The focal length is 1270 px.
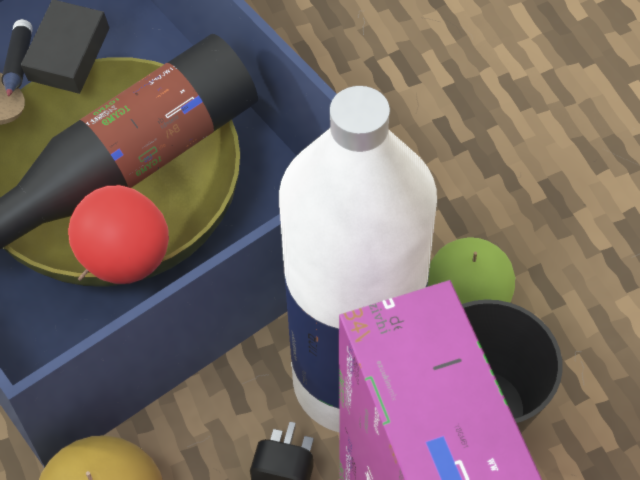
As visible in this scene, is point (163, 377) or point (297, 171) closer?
point (297, 171)

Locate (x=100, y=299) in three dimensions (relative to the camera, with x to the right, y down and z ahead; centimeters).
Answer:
(-16.2, 4.4, 94.0)

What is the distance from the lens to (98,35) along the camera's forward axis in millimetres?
968

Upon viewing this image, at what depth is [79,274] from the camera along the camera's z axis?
879 mm

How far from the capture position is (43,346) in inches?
36.22

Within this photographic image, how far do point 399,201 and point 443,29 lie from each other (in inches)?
17.12

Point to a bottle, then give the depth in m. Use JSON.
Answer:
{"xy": [349, 236], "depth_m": 0.678}

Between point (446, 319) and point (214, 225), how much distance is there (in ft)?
1.084

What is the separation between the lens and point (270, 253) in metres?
0.854

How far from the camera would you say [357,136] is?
63.7 centimetres

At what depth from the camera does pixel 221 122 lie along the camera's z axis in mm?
916

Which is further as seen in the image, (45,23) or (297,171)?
(45,23)

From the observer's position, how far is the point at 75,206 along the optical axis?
2.895 feet

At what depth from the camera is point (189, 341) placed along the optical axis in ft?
2.851

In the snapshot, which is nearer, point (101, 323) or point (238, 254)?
point (238, 254)

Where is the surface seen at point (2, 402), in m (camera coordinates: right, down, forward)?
(-0.214, 0.109, 0.856)

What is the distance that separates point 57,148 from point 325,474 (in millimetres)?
290

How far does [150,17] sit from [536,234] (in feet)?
1.243

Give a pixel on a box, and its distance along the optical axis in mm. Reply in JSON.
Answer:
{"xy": [65, 46], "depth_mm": 954}
